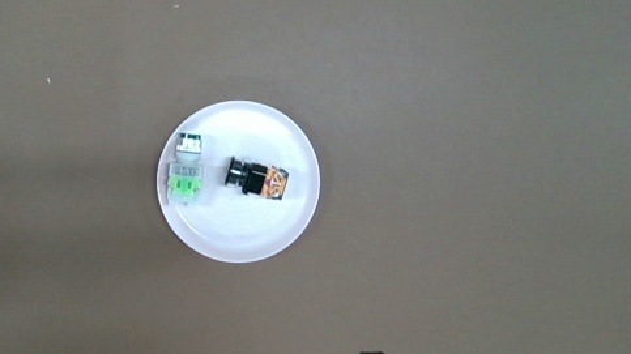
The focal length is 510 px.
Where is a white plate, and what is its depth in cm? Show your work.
Position in the image: (241, 237)
Endpoints: (156, 182), (320, 182)
Apparent span = 320 - 156 = 164 px
True span ~ 18.9 cm
Distance = focal length * true span / apparent span = 510 * 18.9 / 164 = 58.8 cm
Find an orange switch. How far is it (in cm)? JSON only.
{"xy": [255, 180], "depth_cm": 56.8}
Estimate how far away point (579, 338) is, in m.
0.621
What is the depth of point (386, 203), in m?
0.598
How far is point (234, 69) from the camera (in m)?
0.577
